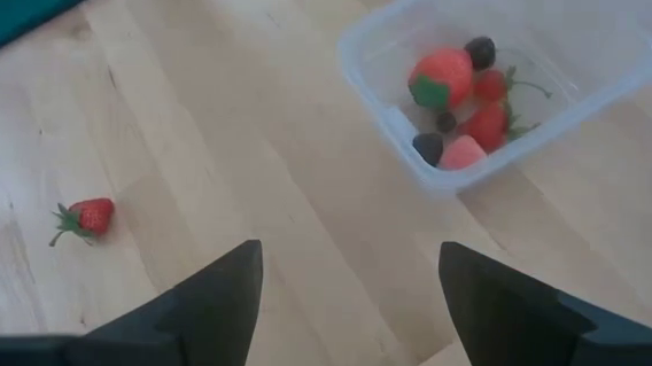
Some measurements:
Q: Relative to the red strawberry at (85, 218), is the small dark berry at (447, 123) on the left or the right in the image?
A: Right
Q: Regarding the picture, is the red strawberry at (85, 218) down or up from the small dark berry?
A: Down
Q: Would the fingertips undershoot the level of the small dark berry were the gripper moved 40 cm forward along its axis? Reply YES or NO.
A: NO
